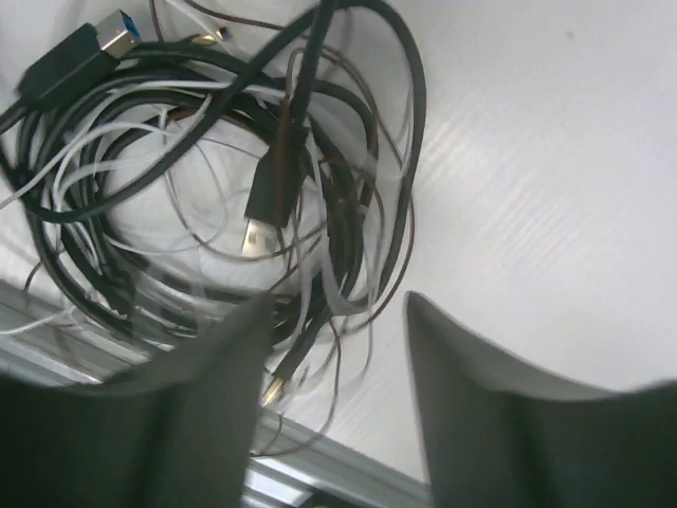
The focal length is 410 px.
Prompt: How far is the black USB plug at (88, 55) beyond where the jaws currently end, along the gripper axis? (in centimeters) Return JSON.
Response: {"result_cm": 7.9}

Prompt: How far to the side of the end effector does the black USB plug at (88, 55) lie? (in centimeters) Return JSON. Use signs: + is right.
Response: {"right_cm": -9.5}

